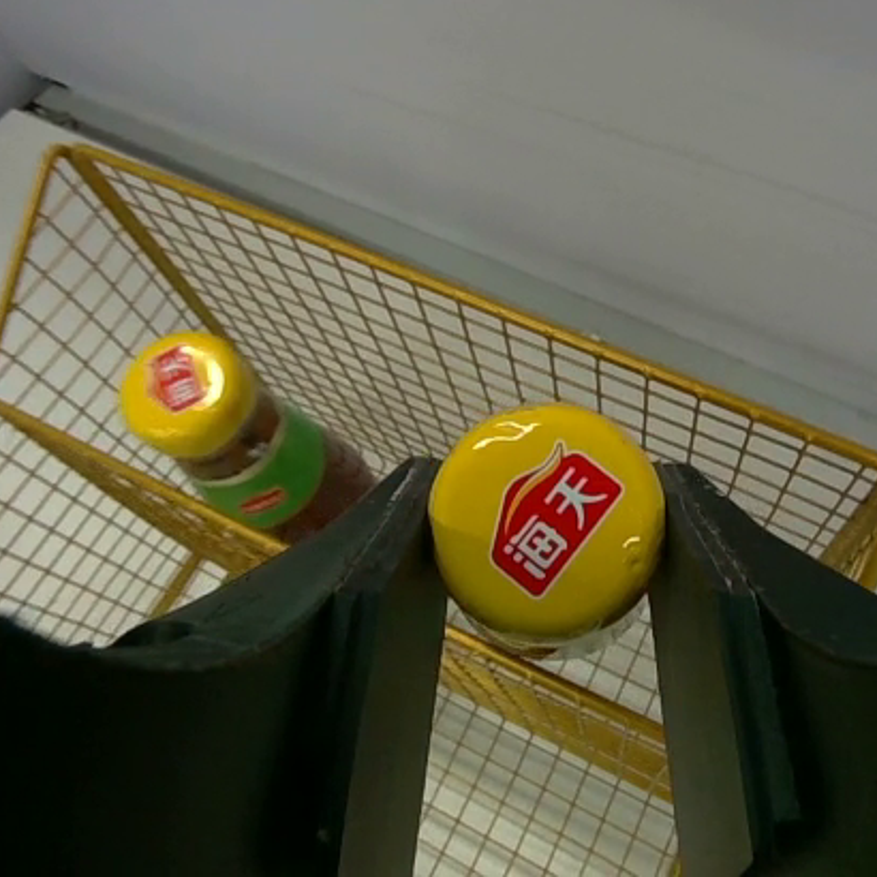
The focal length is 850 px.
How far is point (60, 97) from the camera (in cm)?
63.0
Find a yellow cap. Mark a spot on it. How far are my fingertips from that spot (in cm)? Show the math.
Where the fingertips would meet: pixel (546, 478), depth ≈ 14.9 cm
Yellow cap: pixel (191, 390), depth ≈ 21.7 cm
Forward = object depth - fingertip depth = 21.7 - 14.9 = 6.8 cm
Right of the fingertips ≈ -9.2 cm
Down from the fingertips ≈ -1.3 cm
Distance = sqrt(forward^2 + right^2 + down^2) = sqrt(6.8^2 + (-9.2)^2 + (-1.3)^2) = 11.5 cm
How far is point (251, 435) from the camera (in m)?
0.23
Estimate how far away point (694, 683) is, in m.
0.10
